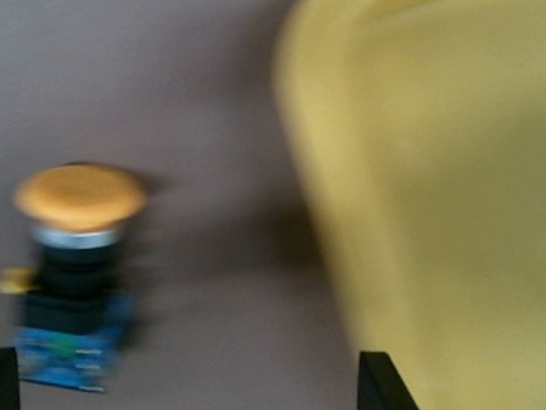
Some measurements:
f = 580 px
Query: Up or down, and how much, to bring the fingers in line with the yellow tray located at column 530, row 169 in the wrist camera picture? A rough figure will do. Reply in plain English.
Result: 5 centimeters up relative to the gripper axis.
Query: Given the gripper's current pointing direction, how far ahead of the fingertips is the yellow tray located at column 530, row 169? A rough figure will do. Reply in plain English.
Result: It's 5 centimeters.
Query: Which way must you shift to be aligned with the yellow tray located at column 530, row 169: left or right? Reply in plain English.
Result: The yellow tray located at column 530, row 169? right.
